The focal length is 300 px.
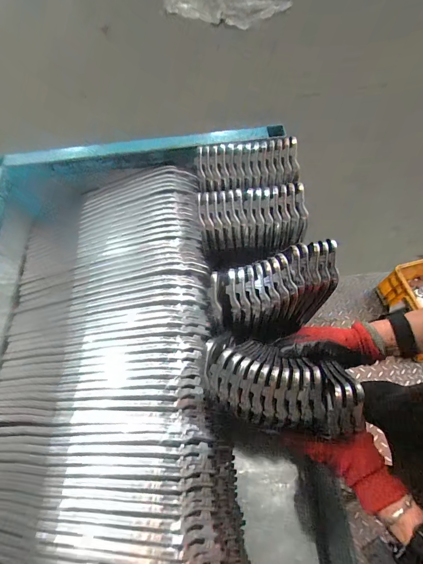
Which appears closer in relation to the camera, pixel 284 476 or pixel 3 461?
pixel 3 461

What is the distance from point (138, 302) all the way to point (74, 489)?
0.297 meters

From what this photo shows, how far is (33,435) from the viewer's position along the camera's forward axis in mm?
522

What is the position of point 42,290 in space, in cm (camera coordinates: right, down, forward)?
(-37.5, 1.8, 67.6)

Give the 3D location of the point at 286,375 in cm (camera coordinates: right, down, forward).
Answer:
(9.6, 12.0, 39.0)

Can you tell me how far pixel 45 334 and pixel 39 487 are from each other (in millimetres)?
262

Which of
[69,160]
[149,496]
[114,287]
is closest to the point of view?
[149,496]

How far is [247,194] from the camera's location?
1.731 ft

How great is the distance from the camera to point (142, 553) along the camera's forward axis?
1.268 ft

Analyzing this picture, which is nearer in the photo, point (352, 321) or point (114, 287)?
point (114, 287)

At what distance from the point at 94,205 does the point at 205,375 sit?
500 mm

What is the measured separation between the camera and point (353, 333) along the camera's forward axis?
17.95 inches

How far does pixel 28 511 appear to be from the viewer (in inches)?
18.42

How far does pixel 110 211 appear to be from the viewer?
0.678 m

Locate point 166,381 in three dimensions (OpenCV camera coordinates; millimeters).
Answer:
(-69, 154, 475)

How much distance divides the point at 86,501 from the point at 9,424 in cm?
23.2

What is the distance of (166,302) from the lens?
20.98 inches

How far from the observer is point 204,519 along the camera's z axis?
0.401 meters

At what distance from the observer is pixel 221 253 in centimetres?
58.1

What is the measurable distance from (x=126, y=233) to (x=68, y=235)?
178mm

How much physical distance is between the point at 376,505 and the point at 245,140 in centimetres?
66.8

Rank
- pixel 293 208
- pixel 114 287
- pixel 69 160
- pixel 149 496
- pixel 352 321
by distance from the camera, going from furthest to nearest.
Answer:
pixel 352 321, pixel 69 160, pixel 114 287, pixel 293 208, pixel 149 496

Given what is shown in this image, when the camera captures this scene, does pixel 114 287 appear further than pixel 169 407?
Yes
